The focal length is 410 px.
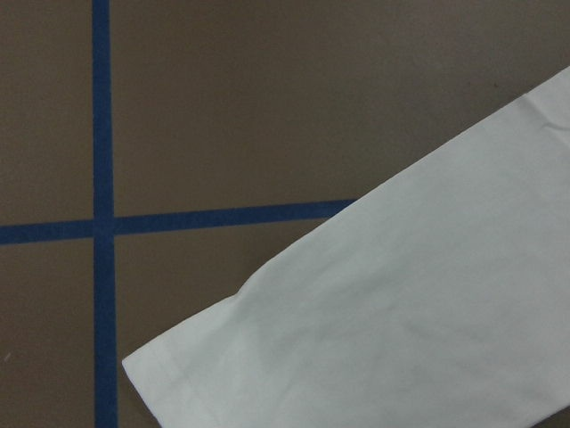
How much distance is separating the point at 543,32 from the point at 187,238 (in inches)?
11.75

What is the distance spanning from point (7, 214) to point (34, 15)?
0.12m

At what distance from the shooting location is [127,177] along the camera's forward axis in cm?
22.0

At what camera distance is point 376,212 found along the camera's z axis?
0.781ft

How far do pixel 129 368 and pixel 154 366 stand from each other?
0.44 inches

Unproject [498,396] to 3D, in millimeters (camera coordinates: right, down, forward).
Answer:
(112, 95, 218)

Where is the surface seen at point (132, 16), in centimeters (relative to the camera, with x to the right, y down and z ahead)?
(-9.2, -12.1, 24.9)

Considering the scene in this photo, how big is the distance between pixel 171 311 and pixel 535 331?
0.656 ft

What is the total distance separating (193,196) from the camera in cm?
22.3

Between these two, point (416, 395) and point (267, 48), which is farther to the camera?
point (267, 48)

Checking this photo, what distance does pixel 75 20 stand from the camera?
242 millimetres

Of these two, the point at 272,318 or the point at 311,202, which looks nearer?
the point at 272,318

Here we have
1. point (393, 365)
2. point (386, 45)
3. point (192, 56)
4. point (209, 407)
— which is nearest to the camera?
point (209, 407)

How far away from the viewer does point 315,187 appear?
23.7 cm

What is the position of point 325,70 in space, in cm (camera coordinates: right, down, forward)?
(2.5, -9.2, 26.2)

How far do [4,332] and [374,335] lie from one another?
177 millimetres

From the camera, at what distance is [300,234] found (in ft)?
0.74

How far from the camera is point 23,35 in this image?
0.768 feet

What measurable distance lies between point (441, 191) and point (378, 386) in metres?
0.12

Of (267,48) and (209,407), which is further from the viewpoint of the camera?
(267,48)

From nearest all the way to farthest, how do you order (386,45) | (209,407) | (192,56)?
(209,407), (192,56), (386,45)

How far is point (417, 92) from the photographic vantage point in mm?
269

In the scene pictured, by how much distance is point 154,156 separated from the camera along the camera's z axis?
0.23 m
